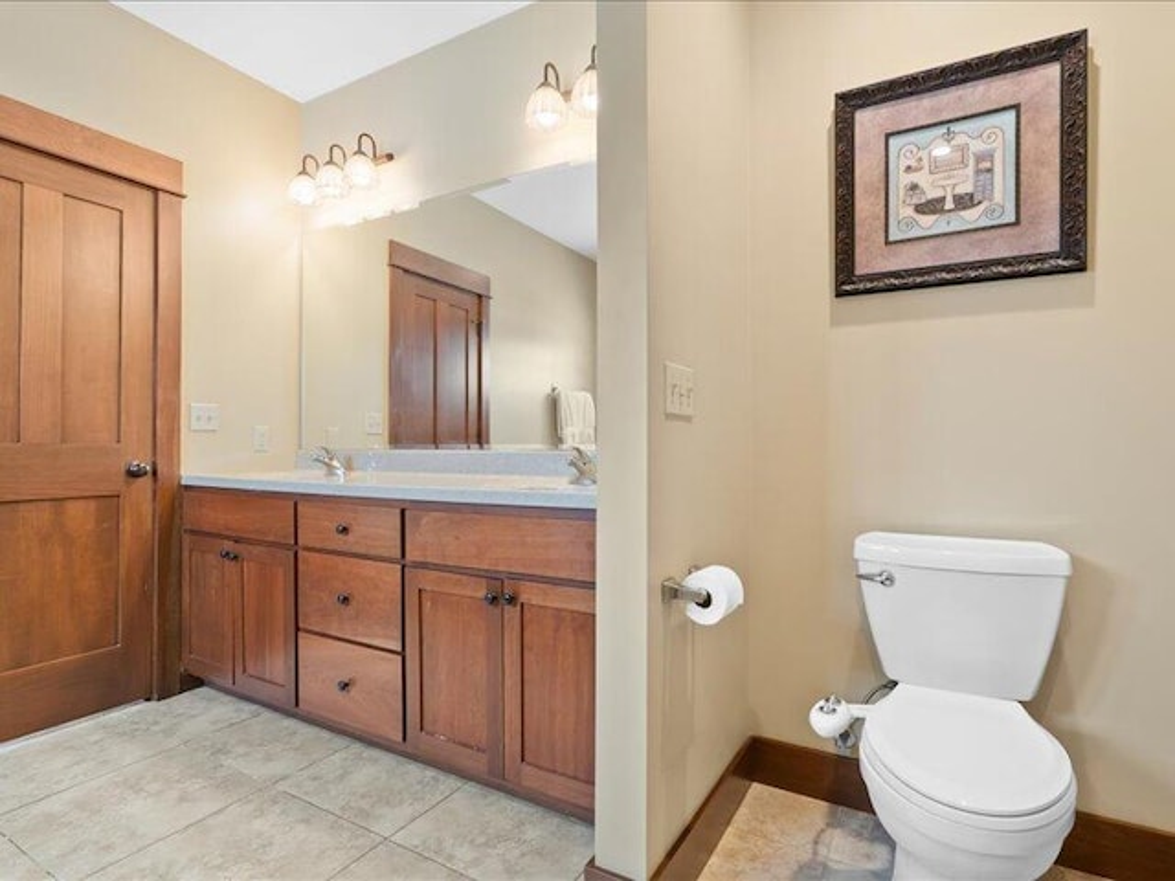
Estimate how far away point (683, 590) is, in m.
1.265
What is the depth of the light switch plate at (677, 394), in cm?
131.3
